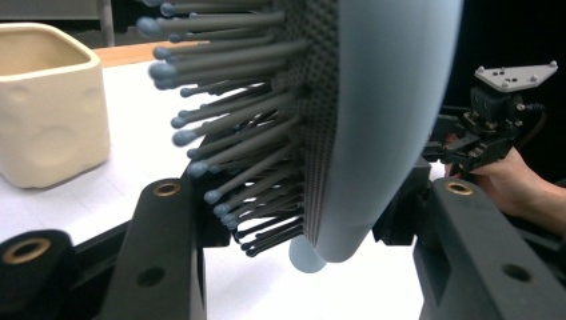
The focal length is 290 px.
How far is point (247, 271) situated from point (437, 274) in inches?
7.86

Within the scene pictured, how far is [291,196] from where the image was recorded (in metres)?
0.084

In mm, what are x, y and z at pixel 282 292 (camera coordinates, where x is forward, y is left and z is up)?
(244, 1, -112)

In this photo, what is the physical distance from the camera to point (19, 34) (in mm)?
234

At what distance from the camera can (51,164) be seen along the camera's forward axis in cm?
23.6

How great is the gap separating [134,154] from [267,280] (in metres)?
0.195

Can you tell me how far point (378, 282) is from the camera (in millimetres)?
280

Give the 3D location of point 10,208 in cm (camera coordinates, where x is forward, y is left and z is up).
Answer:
(23.1, 21.9, -3.9)

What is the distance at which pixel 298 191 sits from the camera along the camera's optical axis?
0.277 ft

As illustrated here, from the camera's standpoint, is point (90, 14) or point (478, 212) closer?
point (478, 212)

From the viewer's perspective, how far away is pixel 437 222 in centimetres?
7.4

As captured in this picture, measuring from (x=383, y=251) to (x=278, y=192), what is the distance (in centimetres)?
27.0

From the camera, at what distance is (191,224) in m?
0.067

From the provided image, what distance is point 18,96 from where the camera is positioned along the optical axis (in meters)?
0.190

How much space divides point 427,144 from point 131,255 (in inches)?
12.68

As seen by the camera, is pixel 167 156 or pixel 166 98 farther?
pixel 166 98

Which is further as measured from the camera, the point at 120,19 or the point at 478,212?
the point at 120,19
